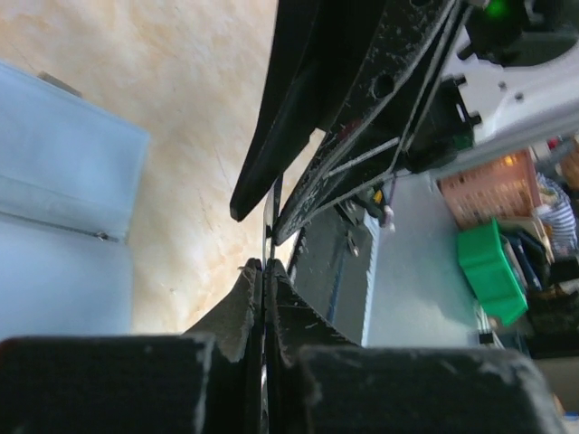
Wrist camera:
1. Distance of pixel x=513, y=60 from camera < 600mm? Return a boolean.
true
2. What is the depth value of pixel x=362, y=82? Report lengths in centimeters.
15.7cm
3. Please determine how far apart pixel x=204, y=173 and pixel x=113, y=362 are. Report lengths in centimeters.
27.1cm
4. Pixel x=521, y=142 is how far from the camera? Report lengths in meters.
0.755m
